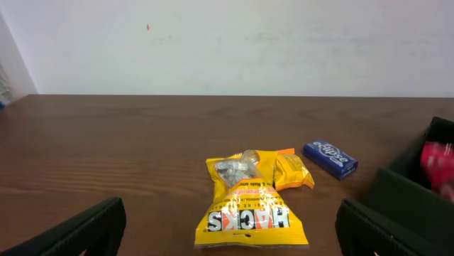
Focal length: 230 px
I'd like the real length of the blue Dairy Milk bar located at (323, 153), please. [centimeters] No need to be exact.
8 centimetres.
